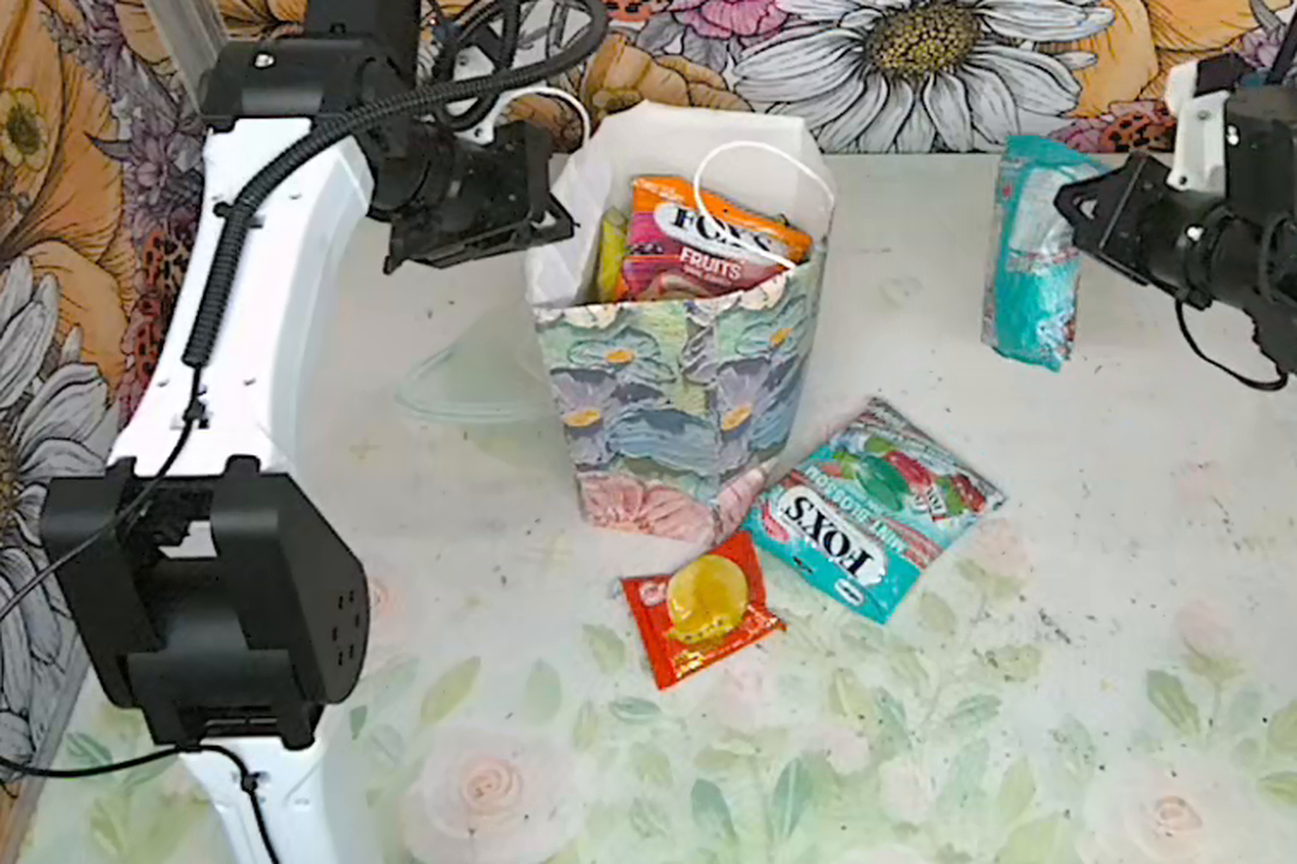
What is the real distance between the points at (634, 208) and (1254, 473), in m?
0.527
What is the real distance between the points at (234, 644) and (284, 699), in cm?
3.5
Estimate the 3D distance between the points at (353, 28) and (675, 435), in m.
0.354
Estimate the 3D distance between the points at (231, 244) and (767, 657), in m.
0.507
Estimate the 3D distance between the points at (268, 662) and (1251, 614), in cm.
68.7
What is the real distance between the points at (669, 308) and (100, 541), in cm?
36.4
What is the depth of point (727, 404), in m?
0.871
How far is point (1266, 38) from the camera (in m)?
1.180
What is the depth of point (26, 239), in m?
0.924
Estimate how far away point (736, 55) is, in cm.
118.2
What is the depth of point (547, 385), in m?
0.846
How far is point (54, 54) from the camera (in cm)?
95.6
